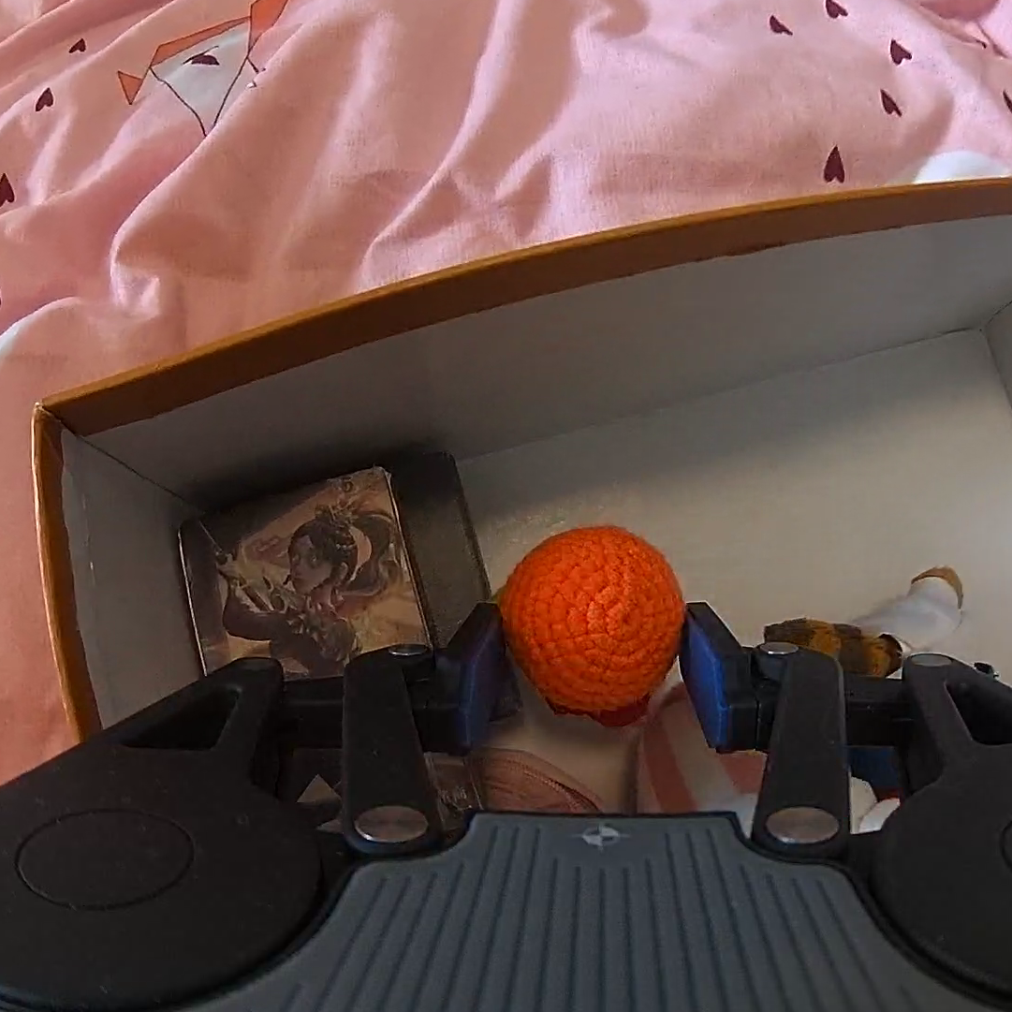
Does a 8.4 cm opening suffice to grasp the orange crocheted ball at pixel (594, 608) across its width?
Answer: Yes
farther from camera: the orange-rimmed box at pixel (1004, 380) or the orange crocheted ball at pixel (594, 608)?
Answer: The orange-rimmed box
